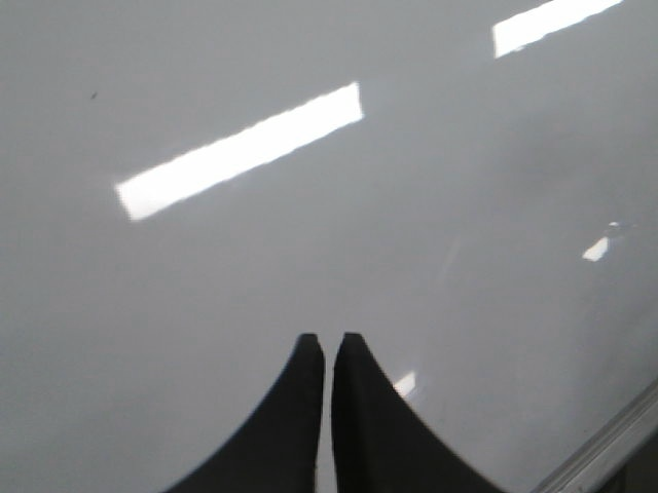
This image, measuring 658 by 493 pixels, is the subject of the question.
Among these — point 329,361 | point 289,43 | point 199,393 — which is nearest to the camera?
point 329,361

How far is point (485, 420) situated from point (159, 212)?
8.62 inches

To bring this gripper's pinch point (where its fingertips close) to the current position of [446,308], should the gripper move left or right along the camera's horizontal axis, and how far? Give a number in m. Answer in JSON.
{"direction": "right", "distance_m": 0.069}

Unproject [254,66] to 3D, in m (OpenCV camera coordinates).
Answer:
(-0.049, -0.104, 0.333)

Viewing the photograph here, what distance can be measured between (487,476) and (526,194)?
0.558ft

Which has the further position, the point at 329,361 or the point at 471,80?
the point at 471,80

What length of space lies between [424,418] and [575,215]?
0.16 m

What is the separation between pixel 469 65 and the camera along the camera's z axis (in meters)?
0.36

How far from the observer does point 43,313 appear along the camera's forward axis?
27.2cm

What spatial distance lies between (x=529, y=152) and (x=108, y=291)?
276 millimetres

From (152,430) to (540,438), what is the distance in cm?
20.8

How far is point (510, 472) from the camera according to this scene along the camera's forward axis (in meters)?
0.28

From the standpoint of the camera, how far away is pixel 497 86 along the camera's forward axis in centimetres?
35.4

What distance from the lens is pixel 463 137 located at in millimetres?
337

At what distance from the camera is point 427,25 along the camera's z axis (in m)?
0.36

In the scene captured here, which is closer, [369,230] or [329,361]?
[329,361]

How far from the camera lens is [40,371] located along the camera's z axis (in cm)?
26.3

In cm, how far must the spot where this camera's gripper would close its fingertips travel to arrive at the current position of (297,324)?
17.1

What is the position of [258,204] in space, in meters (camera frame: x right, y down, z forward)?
(-0.043, -0.013, 0.304)

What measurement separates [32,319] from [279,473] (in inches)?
10.09

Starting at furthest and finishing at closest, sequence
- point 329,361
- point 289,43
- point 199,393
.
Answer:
point 289,43, point 199,393, point 329,361

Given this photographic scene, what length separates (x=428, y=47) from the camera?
0.36 metres

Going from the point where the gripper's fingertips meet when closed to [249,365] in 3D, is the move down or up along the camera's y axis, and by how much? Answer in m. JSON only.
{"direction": "down", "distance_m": 0.043}

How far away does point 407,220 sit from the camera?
1.028 feet

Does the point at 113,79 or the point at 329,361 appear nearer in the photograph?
the point at 329,361

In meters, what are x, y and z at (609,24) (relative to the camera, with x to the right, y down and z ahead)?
(0.216, -0.156, 0.395)

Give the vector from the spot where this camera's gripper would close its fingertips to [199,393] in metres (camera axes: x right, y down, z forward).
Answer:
(-0.068, 0.056, 0.153)
